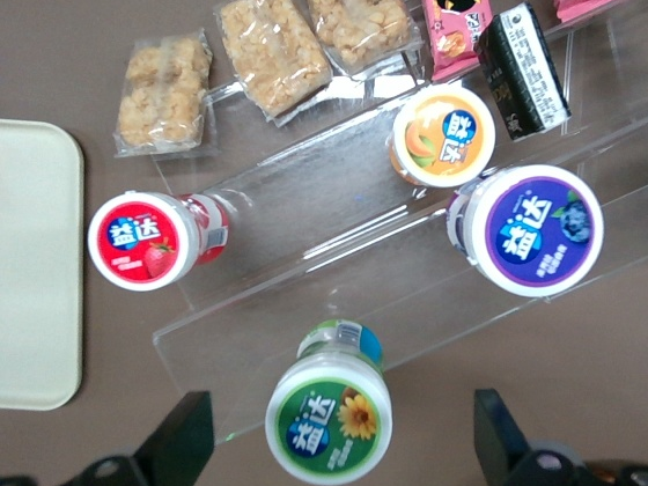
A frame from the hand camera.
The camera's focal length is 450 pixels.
The green label @ x=330, y=418 — depth (inches)? Roughly is fine. Answer in a sentence.
=> The image puts the green label @ x=330, y=418 at a depth of 7 inches.
